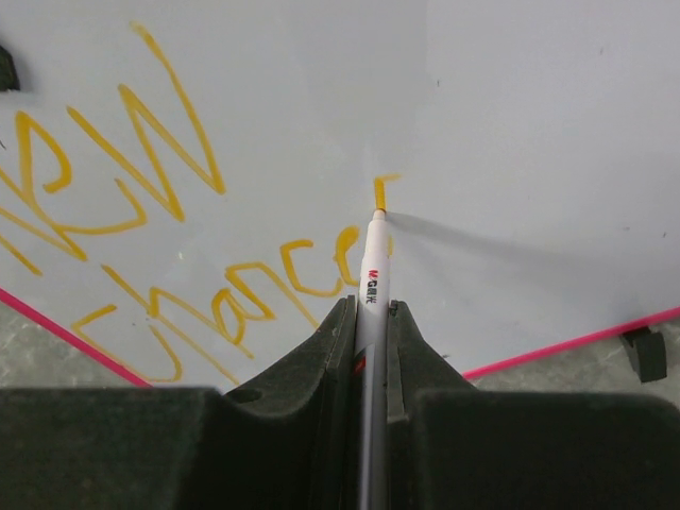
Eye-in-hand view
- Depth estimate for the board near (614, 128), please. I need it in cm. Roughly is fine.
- about 16 centimeters
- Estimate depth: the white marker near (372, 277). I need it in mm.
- about 145 millimeters
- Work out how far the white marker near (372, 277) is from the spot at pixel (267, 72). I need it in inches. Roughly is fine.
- about 3 inches
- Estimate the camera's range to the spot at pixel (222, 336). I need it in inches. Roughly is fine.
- about 10 inches
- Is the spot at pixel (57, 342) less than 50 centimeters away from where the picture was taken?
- yes
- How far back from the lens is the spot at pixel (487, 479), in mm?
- about 29 millimeters
